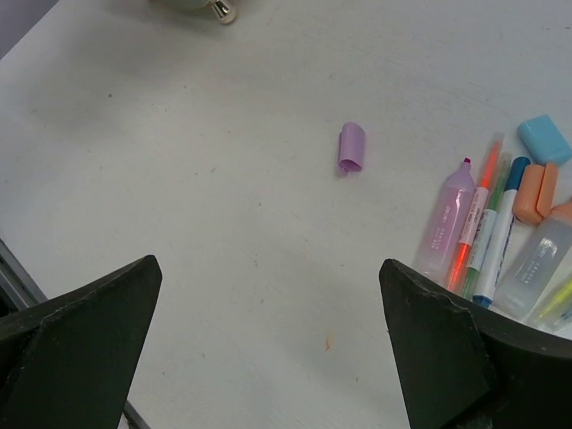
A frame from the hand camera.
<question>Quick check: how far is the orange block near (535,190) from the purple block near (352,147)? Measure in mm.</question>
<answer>141 millimeters</answer>
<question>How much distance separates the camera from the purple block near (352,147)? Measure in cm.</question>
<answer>33.4 centimeters</answer>
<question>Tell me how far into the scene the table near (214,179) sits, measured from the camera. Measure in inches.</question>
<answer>15.2 inches</answer>
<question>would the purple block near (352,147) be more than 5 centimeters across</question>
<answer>No</answer>
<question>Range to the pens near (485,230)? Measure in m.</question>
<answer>0.289 meters</answer>
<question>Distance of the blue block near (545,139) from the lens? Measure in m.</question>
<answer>0.291 meters</answer>
